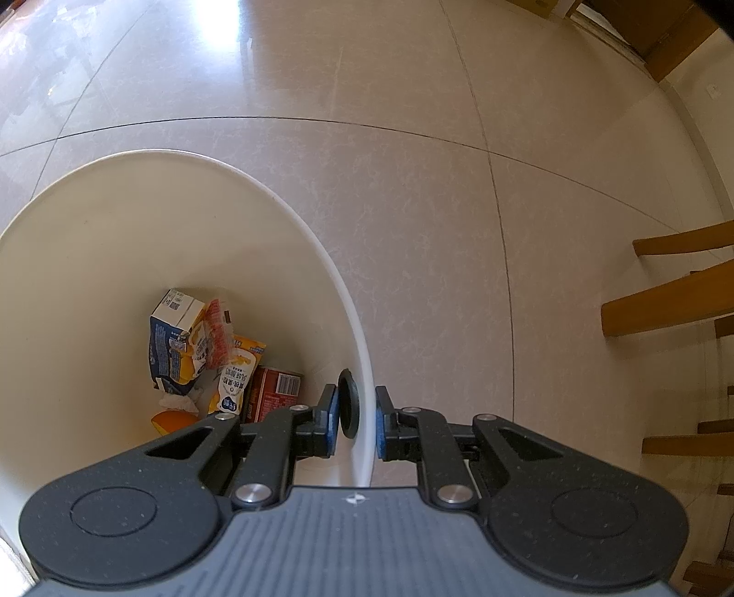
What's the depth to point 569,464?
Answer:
0.061 meters
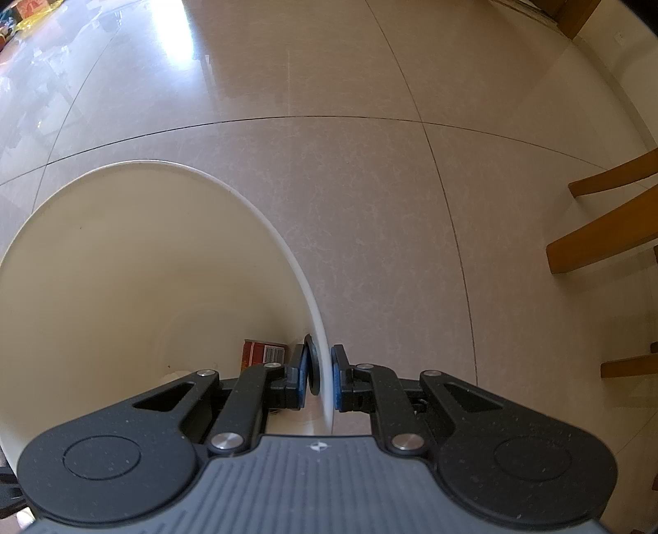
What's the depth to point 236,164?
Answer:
0.362 meters
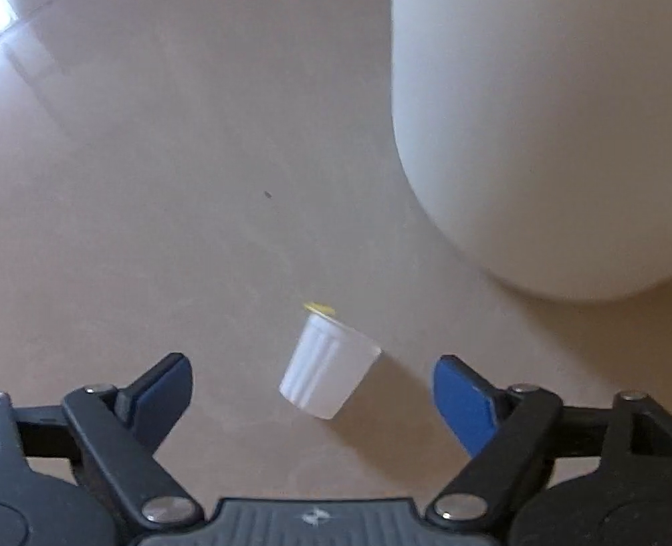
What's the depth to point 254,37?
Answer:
0.317 meters
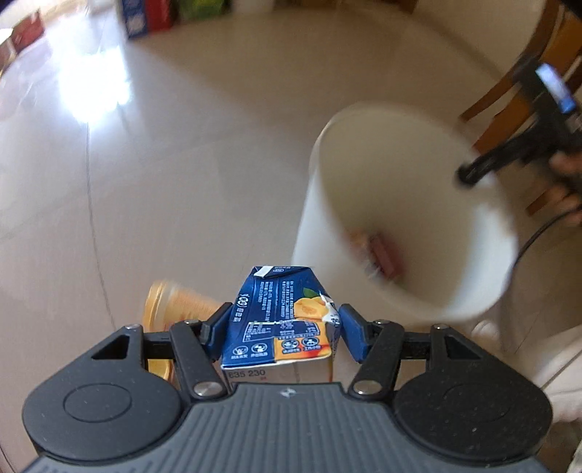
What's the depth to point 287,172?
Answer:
0.551 meters
